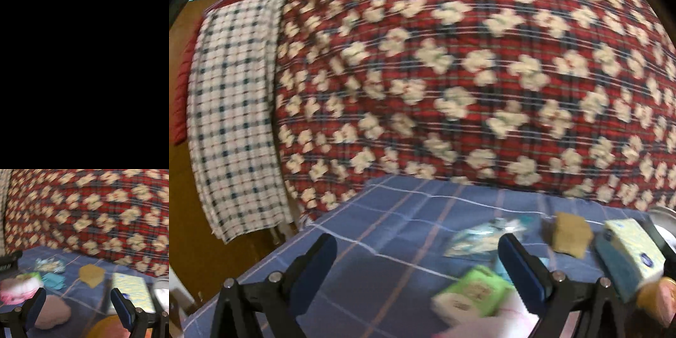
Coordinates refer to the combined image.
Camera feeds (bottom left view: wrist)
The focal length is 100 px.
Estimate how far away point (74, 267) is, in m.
0.372
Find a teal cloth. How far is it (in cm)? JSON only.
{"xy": [54, 280], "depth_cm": 25.7}
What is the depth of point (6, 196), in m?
0.568
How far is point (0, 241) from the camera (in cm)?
68.6
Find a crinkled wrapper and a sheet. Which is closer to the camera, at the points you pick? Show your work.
Crinkled wrapper: pixel (49, 265), depth: about 29.8 cm
Sheet: pixel (77, 300), depth: about 22.4 cm
Comparison: 22.4 < 29.8
Answer: sheet
